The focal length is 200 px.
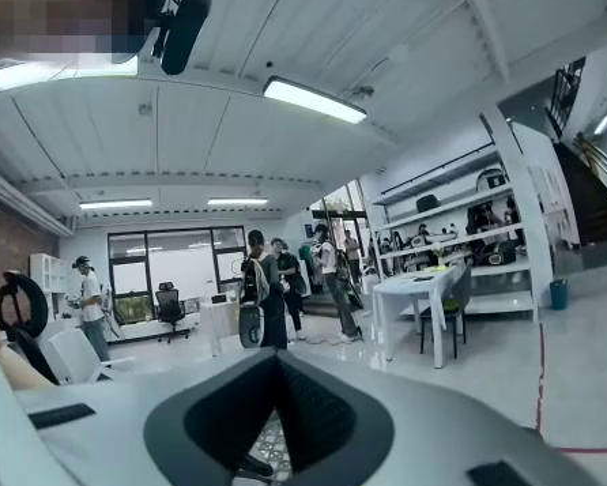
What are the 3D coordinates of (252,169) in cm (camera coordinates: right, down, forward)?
(-77.3, -114.4, 299.9)

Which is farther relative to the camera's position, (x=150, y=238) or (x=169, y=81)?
(x=150, y=238)

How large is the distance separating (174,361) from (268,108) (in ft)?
10.372

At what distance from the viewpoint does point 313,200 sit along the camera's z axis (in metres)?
4.148

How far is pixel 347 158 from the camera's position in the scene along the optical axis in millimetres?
3167

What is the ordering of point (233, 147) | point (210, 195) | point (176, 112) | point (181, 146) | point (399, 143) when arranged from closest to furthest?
point (176, 112) < point (181, 146) < point (233, 147) < point (399, 143) < point (210, 195)

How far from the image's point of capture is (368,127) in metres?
2.369

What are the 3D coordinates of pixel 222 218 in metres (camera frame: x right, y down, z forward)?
(-1.621, -0.499, 3.898)

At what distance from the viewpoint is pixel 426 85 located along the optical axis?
1.766 metres

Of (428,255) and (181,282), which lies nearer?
(428,255)

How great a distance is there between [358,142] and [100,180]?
373.2 centimetres

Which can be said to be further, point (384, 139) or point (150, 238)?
point (150, 238)

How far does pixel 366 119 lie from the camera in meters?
2.302

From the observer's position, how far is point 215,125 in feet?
6.403

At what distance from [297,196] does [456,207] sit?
2714mm

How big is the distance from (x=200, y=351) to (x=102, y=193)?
9.292 feet

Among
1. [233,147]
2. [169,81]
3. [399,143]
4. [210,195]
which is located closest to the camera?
[169,81]

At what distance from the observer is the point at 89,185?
189.8 centimetres

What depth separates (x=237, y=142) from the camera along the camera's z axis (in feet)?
7.574

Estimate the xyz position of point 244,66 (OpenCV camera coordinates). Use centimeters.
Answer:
(-45.0, -148.2, 134.8)

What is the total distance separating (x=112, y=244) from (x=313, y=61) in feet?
14.516

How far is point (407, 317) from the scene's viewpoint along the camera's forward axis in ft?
8.137

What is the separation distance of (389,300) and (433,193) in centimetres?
142.2
